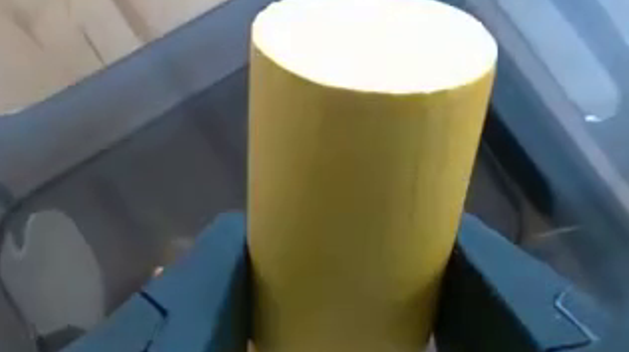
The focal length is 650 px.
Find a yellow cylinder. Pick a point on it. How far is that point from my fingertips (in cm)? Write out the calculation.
Where the fingertips would meet: pixel (333, 237), depth ~ 10.9 cm
Yellow cylinder: pixel (371, 58), depth ~ 7.2 cm
Forward = object depth - fingertip depth = 7.2 - 10.9 = -3.7 cm
Right of the fingertips ~ 0.1 cm
Down from the fingertips ~ -2.6 cm
Distance = sqrt(forward**2 + right**2 + down**2) = sqrt((-3.7)**2 + 0.1**2 + (-2.6)**2) = 4.5 cm
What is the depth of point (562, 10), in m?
0.200
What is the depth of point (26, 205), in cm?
21.8
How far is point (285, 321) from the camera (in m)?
0.085
